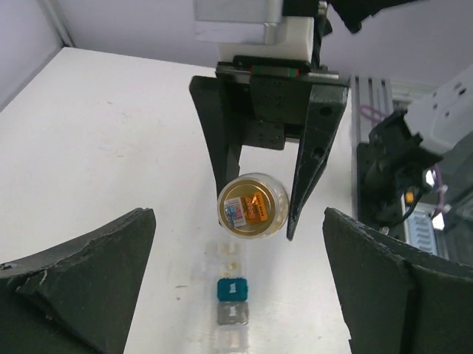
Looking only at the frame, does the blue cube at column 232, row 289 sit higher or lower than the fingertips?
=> lower
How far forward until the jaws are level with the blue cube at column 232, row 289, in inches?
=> 1.9 in
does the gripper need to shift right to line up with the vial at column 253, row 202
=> yes
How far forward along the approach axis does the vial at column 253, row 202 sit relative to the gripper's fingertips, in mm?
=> 24 mm
